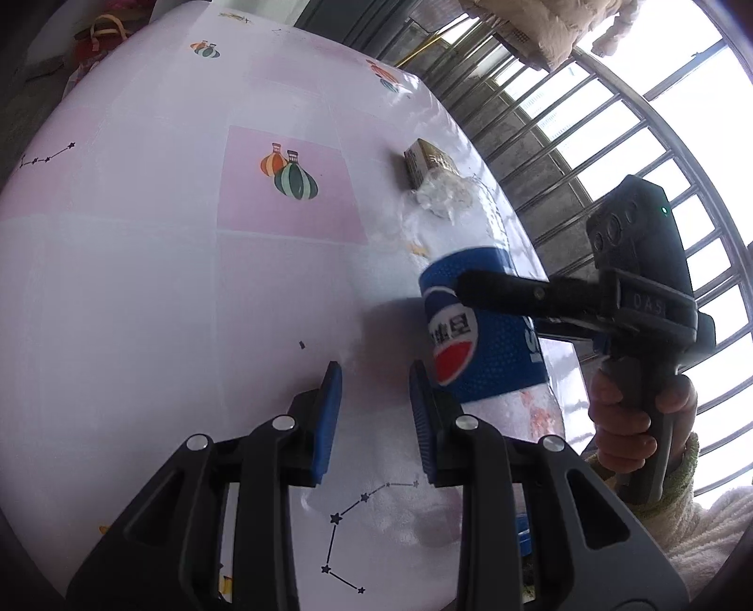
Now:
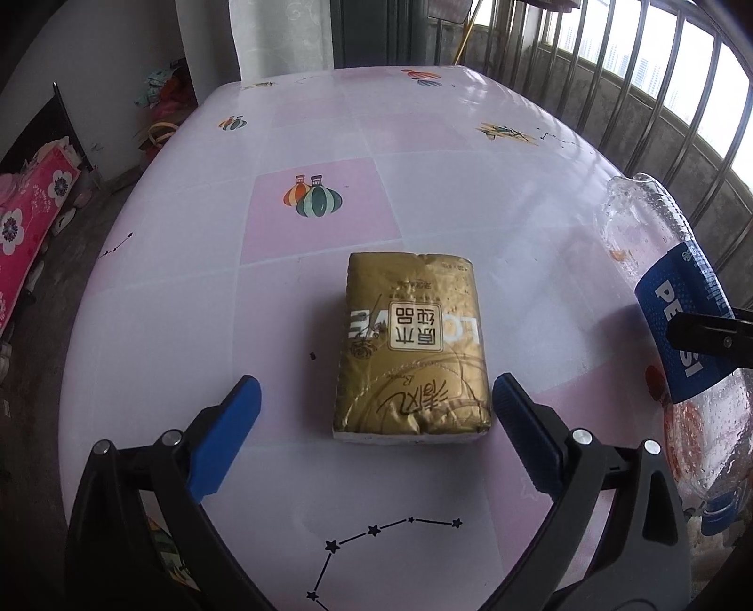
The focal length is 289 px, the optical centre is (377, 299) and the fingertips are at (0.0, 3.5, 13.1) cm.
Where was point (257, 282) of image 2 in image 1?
[237, 253]
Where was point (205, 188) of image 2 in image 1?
[171, 116]
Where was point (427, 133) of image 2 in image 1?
[387, 142]
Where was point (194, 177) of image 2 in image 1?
[158, 98]
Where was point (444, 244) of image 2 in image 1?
[403, 262]
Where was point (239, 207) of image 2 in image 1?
[212, 155]
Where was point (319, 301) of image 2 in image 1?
[303, 292]
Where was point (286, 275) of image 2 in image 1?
[268, 255]
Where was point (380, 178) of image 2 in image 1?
[349, 177]
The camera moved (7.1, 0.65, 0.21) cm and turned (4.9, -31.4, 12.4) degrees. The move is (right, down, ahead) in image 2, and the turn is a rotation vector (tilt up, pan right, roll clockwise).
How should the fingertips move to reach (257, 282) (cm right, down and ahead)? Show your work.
Same point in image 1: (237, 253)
Lens distortion: small
With the camera's turn undone = (237, 253) rotated by (-4.9, 31.4, -12.4) degrees = (401, 293)
Parallax in x = 401 - 257 = 144 px
Pixels from centre = 401 - 377 = 24 px
Depth = (focal length * move right - pixels from centre * move ahead) / parallax = (289 * 7.1 - 24 * 0.21) / 144 = (2051.9 - 5.04) / 144 = 2046.86 / 144 = 14.2 cm
Right of the camera ≈ -6.3 cm
Down from the camera ≈ -0.9 cm
From the fingertips = (right, down, depth) - fingertips = (-6.3, -0.9, 14.2) - (0.0, 3.5, 13.1) = (-6.3, -4.4, 1.1) cm
Would closing now pinch that exact spot? no
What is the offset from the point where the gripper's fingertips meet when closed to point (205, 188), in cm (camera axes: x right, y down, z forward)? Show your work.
Same point in image 1: (171, 116)
Lens distortion: too large to triangulate
Depth by eye ≈ 19.6 cm
Right of the camera ≈ -14.3 cm
Down from the camera ≈ -9.2 cm
From the fingertips = (right, down, depth) - fingertips = (-14.3, -9.2, 19.6) - (0.0, 3.5, 13.1) = (-14.3, -12.7, 6.5) cm
Would closing now pinch that exact spot? no
